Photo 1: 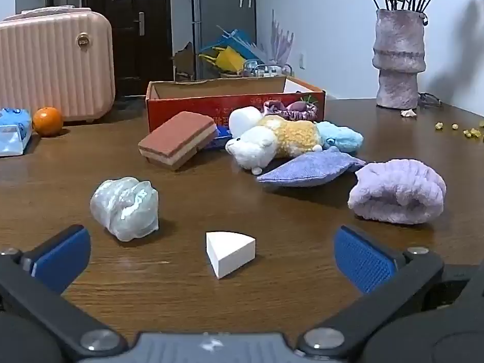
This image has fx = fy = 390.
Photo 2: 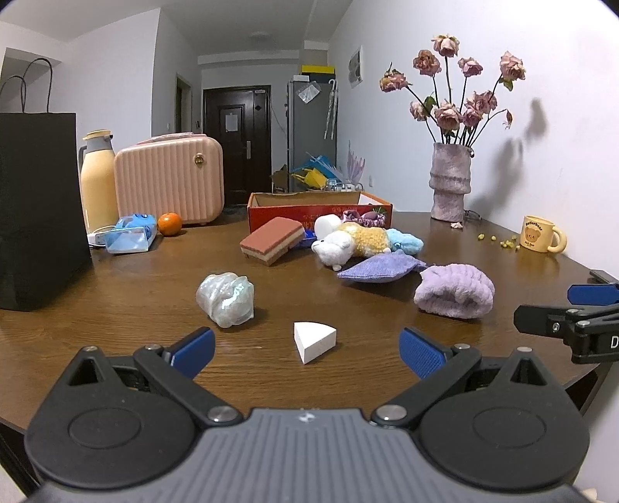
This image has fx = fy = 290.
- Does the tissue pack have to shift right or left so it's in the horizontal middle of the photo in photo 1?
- right
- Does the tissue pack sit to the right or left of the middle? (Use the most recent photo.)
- left
